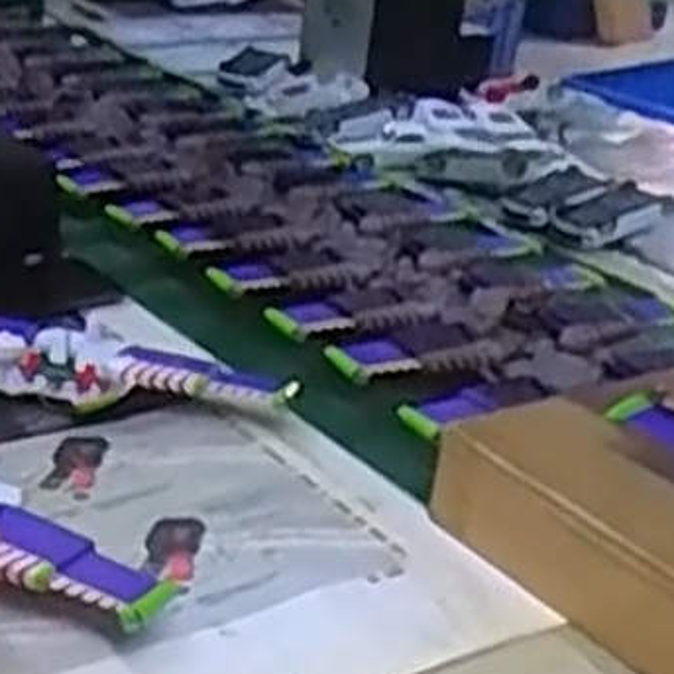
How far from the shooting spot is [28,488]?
2.656 ft

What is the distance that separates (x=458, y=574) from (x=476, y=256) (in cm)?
45.7

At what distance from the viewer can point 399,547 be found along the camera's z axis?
820mm

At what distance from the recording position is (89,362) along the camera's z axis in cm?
93.9

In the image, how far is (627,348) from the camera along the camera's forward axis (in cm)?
108.6

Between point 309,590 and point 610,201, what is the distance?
27.53 inches

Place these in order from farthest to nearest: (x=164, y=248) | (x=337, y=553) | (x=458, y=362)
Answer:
(x=164, y=248)
(x=458, y=362)
(x=337, y=553)

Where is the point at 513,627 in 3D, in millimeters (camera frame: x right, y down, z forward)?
(92, 151, 761)

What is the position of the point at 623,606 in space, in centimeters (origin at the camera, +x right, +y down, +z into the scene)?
(15.0, 14.2, 77.8)

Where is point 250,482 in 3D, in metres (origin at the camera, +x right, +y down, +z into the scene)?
(-0.051, 0.086, 0.861)

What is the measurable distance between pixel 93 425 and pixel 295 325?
189 mm

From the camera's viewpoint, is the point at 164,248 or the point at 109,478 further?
the point at 164,248

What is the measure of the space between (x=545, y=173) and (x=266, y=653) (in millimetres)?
807

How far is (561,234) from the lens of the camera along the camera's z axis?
1317 millimetres

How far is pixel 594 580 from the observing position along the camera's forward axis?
0.792m

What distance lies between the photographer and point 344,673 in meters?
0.700

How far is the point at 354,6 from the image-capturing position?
5.713 feet

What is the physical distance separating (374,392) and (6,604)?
38.4 centimetres

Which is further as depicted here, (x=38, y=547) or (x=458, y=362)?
(x=458, y=362)

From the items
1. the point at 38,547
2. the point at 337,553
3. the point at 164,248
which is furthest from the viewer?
the point at 164,248

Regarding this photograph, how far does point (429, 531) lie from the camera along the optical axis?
2.741 feet

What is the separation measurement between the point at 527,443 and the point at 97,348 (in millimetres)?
297

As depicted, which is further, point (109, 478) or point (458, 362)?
point (458, 362)
